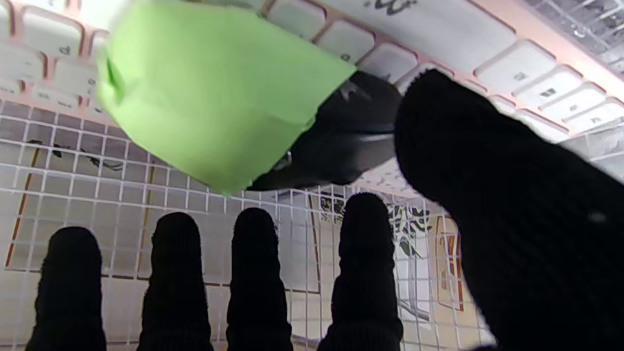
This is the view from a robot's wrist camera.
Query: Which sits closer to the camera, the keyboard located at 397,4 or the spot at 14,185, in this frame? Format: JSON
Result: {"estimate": "keyboard located at 397,4"}
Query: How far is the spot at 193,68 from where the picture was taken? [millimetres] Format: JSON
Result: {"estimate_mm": 95}
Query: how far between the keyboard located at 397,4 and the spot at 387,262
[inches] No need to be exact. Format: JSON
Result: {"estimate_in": 3}
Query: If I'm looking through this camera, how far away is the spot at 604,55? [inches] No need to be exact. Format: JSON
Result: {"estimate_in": 8}
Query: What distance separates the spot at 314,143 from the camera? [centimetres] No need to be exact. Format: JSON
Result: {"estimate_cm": 11}
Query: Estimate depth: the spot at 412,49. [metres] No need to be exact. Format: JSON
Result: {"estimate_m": 0.13}
